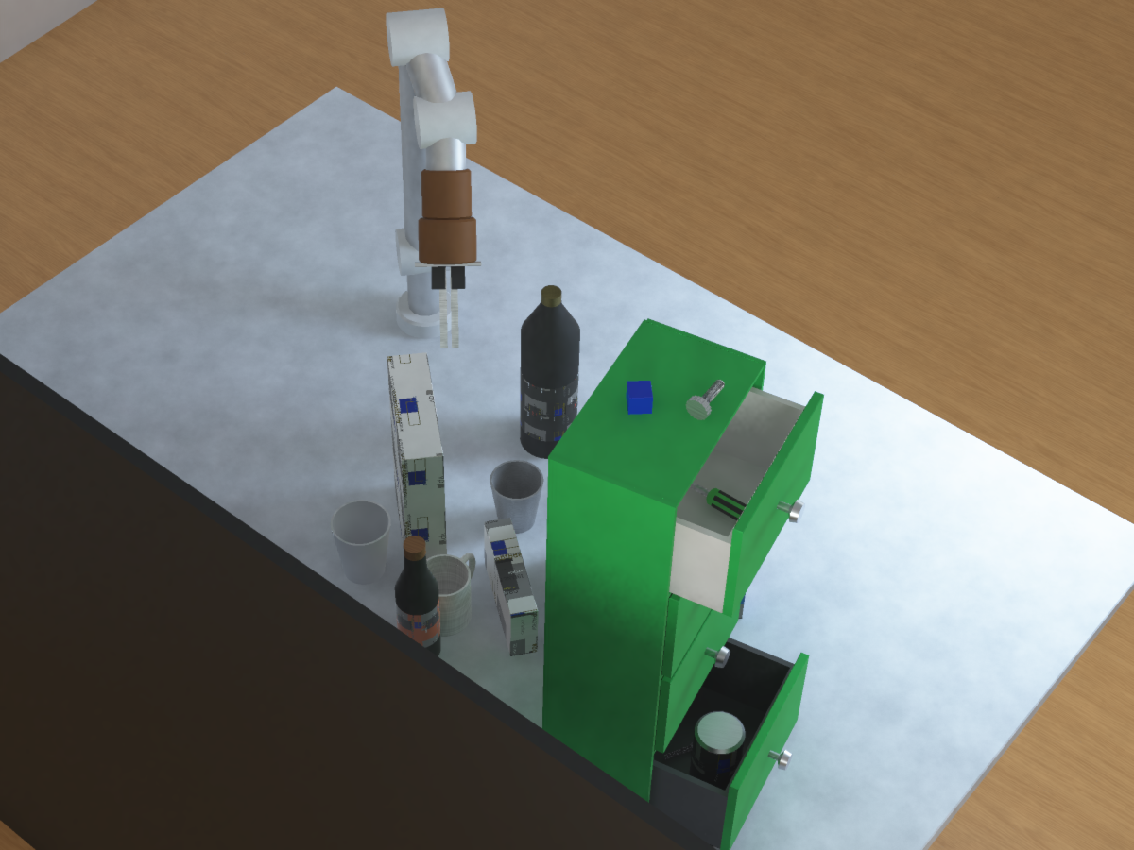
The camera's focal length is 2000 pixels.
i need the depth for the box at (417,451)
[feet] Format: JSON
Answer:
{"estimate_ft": 8.9}
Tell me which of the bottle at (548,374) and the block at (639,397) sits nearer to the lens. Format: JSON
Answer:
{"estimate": "block"}
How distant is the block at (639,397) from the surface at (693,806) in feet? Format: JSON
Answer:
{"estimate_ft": 2.0}
